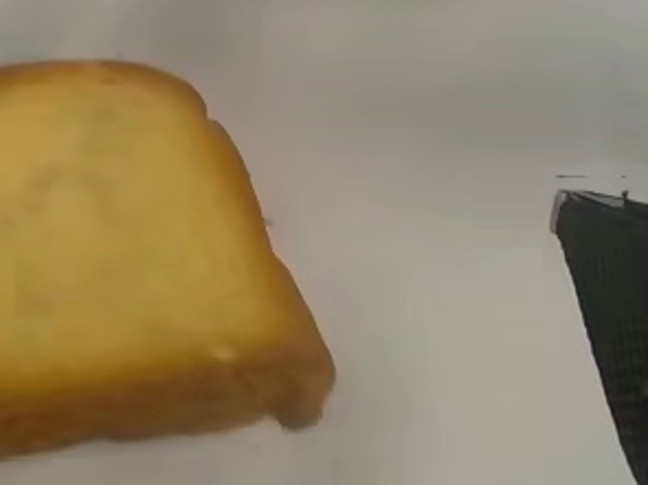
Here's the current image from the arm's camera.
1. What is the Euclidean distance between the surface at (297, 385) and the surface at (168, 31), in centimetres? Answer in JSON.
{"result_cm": 17.8}
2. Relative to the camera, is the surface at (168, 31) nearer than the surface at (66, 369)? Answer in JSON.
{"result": false}
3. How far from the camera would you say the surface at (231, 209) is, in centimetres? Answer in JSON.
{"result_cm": 23.1}
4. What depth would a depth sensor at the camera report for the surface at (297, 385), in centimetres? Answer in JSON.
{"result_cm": 20.6}
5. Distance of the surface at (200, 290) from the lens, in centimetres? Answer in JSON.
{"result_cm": 20.8}
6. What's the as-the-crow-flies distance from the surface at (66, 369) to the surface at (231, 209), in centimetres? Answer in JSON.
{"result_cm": 6.4}
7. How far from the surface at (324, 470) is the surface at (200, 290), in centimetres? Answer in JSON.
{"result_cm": 5.1}
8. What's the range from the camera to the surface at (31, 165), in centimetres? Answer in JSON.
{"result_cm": 23.1}
